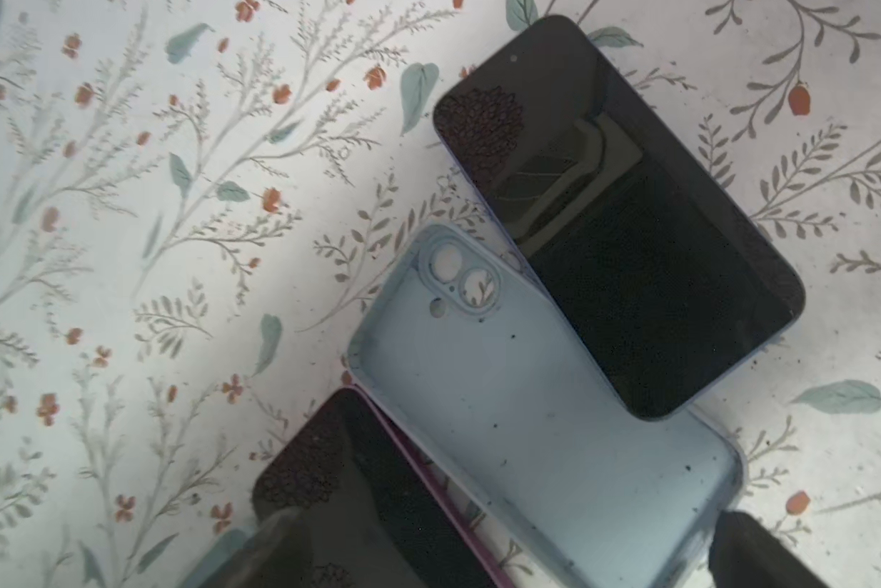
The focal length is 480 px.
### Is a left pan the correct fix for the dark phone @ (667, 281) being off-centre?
no

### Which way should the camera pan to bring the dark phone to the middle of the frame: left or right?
right

